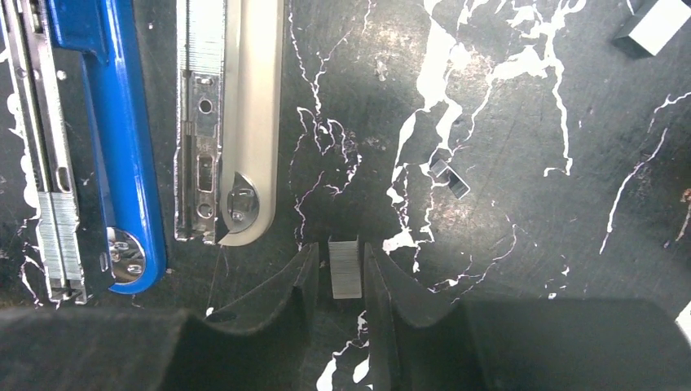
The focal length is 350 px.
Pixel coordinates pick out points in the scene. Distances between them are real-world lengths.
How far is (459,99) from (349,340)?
0.122m

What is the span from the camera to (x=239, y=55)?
127 millimetres

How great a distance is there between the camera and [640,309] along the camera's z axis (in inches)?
1.54

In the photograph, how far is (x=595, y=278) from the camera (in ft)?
0.503

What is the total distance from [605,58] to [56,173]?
0.674 feet

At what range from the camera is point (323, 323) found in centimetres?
17.1

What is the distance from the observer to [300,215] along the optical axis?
0.513 feet

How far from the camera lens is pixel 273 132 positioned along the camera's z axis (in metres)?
0.141

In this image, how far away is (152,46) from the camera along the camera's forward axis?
0.465ft

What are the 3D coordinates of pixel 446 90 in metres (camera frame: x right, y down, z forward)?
(0.039, -0.042, 0.137)

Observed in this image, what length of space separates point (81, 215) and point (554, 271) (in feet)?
0.640

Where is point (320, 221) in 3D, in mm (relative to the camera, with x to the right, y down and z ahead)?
(-11, 10, 156)

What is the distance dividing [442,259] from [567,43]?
0.097m

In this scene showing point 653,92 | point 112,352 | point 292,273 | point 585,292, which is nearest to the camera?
point 112,352

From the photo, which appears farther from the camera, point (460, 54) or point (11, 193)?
point (11, 193)

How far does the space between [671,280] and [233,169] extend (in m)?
0.189

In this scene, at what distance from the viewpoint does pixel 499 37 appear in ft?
0.426

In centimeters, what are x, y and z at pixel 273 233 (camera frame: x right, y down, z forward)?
(-3.3, 1.5, 16.0)

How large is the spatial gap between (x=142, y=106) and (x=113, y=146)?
0.020 meters

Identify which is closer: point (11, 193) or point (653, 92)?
point (653, 92)

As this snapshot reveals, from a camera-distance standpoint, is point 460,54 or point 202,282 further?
point 202,282

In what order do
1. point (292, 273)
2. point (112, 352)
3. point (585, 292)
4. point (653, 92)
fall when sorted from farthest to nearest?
point (585, 292) → point (653, 92) → point (292, 273) → point (112, 352)

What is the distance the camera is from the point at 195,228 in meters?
0.127
